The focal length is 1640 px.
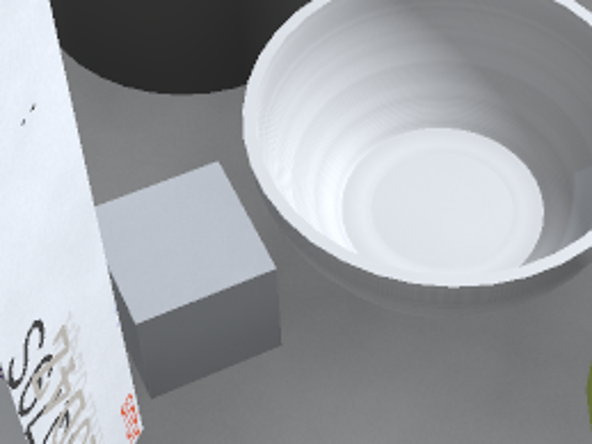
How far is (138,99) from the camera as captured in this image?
43.9 cm

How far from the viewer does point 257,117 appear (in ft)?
1.256

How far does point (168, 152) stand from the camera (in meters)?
0.429

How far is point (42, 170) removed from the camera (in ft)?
0.927

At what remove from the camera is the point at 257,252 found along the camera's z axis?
36.9cm

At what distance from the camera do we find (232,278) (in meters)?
0.366
